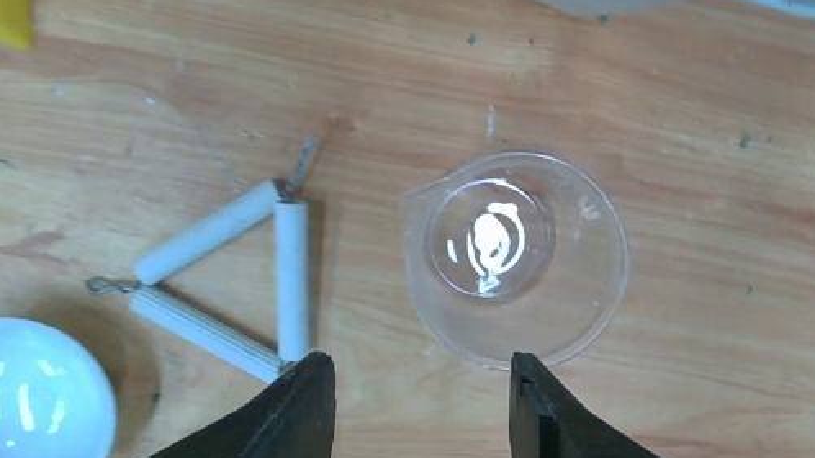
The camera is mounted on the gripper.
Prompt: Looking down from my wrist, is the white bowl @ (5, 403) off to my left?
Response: Yes.

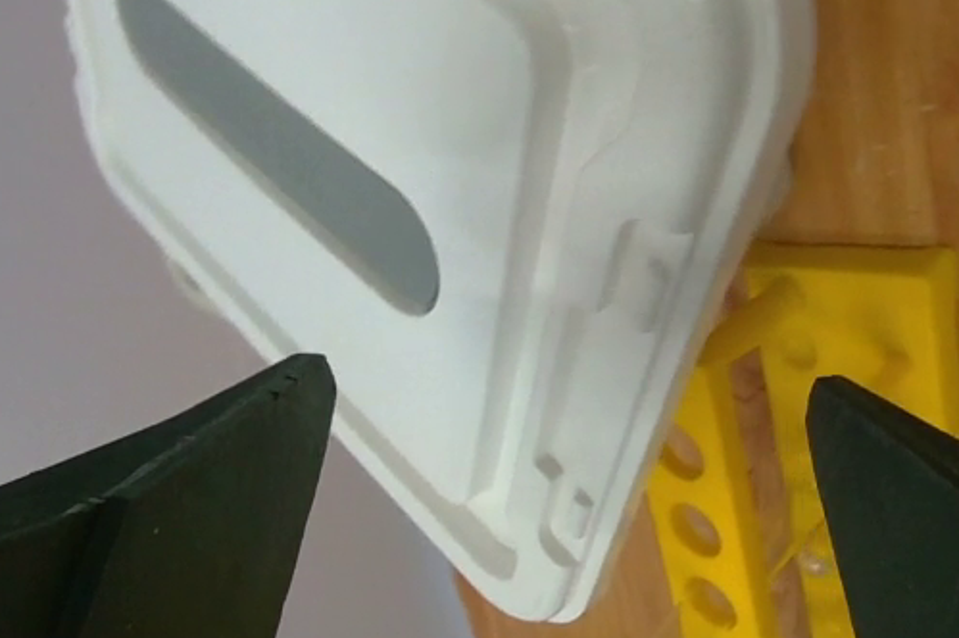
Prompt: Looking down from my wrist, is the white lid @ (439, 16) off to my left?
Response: Yes.

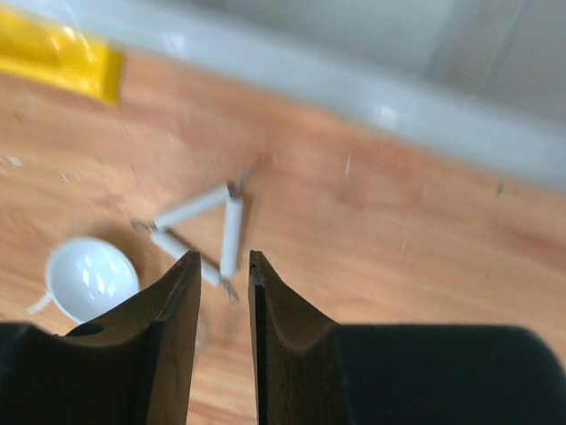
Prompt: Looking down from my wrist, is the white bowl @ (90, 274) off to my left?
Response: Yes.

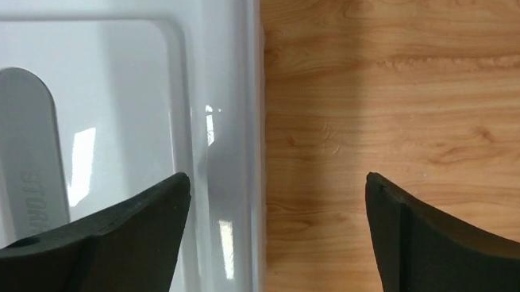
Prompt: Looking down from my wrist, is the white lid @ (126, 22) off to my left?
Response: Yes.

